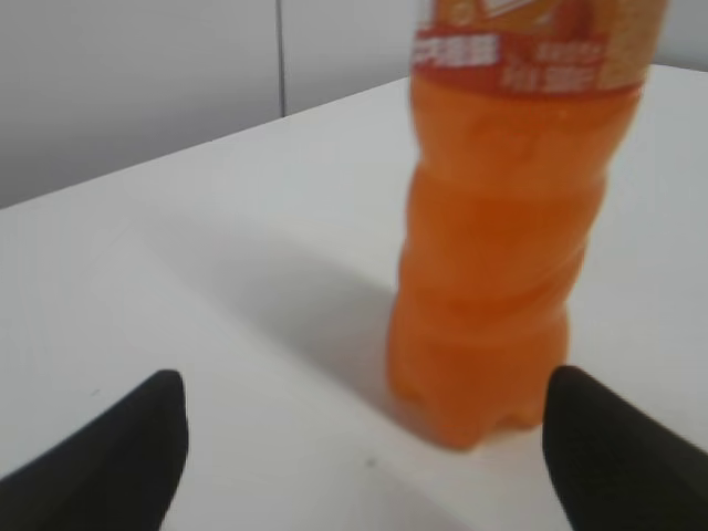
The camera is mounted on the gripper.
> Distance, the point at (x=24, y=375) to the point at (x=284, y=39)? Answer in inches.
Best guess: 15.5 inches.
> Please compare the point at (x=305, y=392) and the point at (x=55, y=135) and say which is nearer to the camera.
The point at (x=305, y=392), by the look of it.
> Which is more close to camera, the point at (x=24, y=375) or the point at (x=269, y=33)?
It's the point at (x=24, y=375).
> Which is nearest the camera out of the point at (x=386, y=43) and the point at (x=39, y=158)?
The point at (x=39, y=158) is nearer the lens.
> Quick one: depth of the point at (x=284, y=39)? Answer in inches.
Roughly 20.0 inches from the viewpoint.
